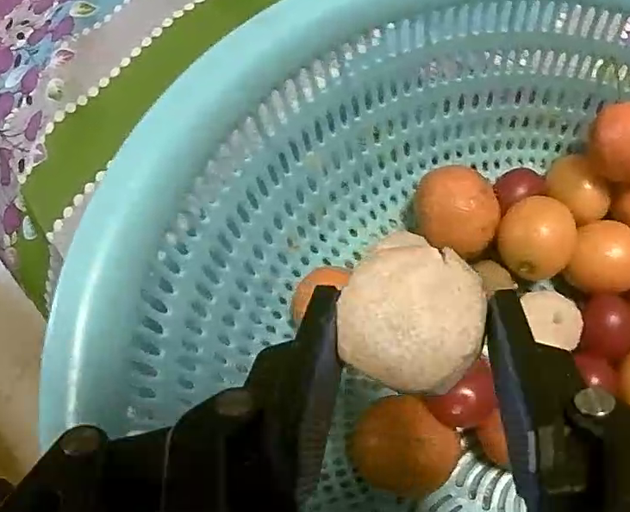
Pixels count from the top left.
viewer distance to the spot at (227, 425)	0.079 m
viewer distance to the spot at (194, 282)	0.172 m
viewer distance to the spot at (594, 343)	0.205 m
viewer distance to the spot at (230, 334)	0.196 m
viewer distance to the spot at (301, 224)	0.222 m
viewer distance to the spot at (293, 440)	0.079 m
